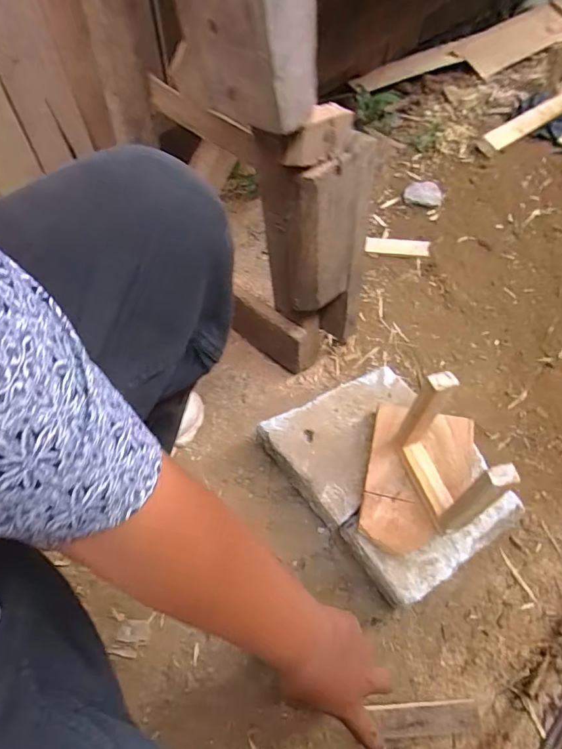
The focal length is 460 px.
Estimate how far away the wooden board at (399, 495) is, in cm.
56.0
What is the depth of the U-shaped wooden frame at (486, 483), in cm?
48.6
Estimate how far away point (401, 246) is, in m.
0.92
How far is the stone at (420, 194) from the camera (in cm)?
101.1
